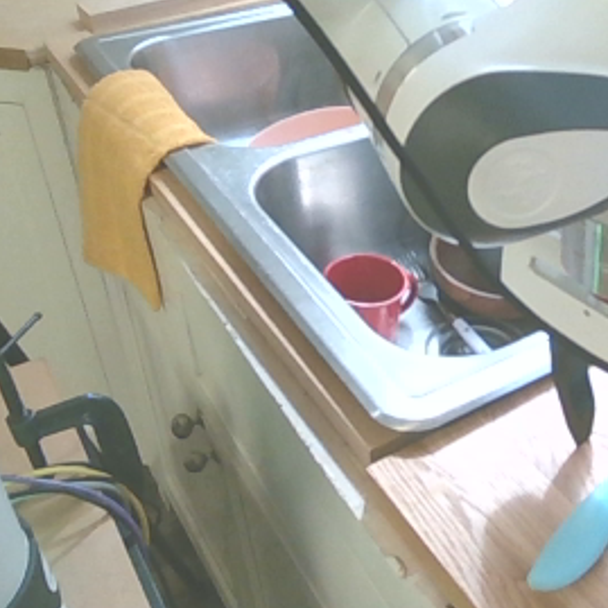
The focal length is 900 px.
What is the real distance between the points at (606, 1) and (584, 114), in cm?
4.8
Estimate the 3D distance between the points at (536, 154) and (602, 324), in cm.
17.7
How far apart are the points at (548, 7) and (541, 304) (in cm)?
22.7
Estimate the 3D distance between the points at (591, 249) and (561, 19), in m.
0.128
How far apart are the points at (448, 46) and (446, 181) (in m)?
0.060
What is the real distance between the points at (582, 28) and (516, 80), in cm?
3.7
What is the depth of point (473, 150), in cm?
36.4
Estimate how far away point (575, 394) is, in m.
0.591
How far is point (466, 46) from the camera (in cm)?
37.9
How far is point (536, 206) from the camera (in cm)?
38.6
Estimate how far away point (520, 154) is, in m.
0.370
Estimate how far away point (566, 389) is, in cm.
59.4
